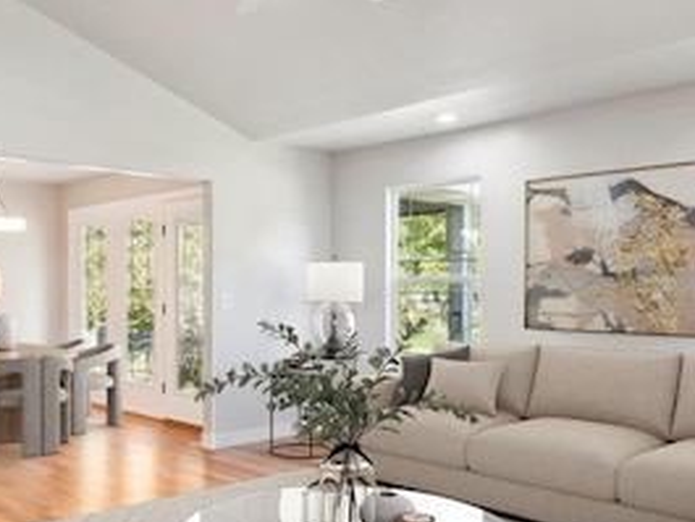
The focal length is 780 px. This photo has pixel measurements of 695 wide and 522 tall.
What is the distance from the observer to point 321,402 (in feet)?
8.05

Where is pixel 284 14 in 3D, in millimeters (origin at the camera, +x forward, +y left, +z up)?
(4511, 381, 1400)

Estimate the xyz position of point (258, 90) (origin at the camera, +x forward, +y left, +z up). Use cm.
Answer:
(541, 64, 117)

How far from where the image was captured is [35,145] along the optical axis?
489cm

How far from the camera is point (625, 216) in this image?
16.4 feet

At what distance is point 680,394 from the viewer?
4.21m

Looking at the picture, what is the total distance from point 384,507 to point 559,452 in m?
1.50

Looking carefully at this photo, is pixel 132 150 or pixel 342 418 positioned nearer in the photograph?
pixel 342 418

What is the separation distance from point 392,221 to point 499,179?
1.11 meters

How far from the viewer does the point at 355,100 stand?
17.3ft

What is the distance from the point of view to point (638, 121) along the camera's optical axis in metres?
5.00

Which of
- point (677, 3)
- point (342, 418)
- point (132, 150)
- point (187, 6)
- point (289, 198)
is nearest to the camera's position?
point (342, 418)

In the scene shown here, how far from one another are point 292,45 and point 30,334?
5182 millimetres

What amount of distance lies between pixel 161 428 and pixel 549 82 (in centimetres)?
430

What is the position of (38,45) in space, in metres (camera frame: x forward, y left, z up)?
(4.93, 2.01, 1.38)

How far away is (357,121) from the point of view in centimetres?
558

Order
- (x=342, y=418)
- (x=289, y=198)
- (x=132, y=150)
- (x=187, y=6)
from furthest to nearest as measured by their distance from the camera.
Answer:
1. (x=289, y=198)
2. (x=132, y=150)
3. (x=187, y=6)
4. (x=342, y=418)

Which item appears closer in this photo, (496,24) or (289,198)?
(496,24)

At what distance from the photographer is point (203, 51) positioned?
5.04 metres

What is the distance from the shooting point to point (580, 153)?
525 centimetres

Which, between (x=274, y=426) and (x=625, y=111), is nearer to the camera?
(x=625, y=111)

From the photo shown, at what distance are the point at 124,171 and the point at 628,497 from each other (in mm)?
3779

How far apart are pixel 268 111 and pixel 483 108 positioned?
1.52 meters
